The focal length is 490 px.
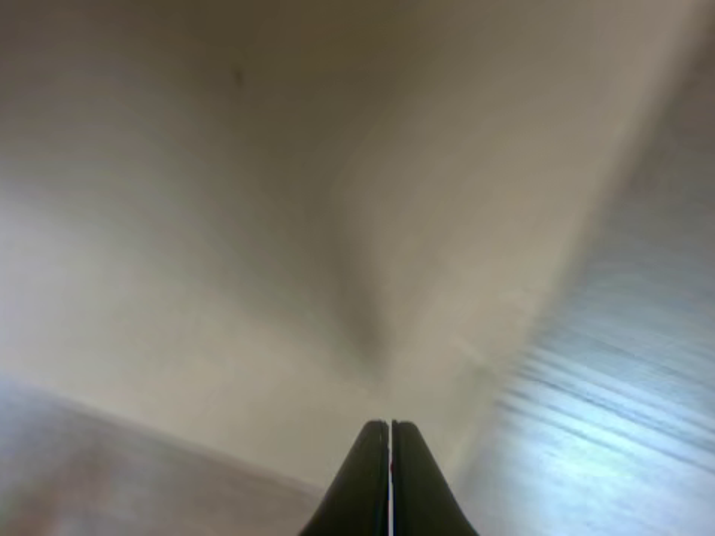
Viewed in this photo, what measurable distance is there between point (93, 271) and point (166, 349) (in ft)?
0.167

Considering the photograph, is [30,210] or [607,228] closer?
[607,228]

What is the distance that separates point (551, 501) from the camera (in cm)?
24.1

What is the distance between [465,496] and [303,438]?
0.090 meters

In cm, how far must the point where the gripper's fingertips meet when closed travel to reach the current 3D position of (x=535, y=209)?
12.9

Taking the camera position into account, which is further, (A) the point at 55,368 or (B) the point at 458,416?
(A) the point at 55,368

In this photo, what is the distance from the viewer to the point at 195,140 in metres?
0.207

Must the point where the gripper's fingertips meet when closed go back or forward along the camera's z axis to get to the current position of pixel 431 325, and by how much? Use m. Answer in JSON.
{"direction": "forward", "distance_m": 0.123}

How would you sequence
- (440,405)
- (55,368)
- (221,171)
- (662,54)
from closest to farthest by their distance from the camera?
(662,54) < (221,171) < (440,405) < (55,368)

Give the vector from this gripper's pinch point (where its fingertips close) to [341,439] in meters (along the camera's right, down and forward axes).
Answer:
(-0.014, 0.054, 0.156)

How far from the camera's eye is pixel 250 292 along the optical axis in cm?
22.9

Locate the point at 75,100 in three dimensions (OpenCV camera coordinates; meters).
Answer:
(-0.119, -0.071, 0.211)

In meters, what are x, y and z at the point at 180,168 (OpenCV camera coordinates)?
(-0.075, -0.043, 0.213)

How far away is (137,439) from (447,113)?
0.787ft

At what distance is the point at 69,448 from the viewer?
29.0cm

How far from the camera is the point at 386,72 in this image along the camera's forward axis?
0.182m

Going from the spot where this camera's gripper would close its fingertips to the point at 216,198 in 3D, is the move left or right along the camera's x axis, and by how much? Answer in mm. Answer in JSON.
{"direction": "left", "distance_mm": 67}

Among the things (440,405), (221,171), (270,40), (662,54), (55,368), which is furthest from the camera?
(55,368)

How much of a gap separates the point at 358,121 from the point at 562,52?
79mm

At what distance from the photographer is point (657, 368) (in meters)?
0.204

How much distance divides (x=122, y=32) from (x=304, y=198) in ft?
0.315

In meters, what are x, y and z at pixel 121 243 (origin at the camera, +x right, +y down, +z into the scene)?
(-0.110, -0.012, 0.233)

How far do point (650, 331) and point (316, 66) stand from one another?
0.176 metres

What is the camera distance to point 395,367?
0.229m

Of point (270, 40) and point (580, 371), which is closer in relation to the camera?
point (270, 40)

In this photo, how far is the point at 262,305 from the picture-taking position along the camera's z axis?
0.231m

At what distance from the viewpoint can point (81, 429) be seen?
0.928 feet
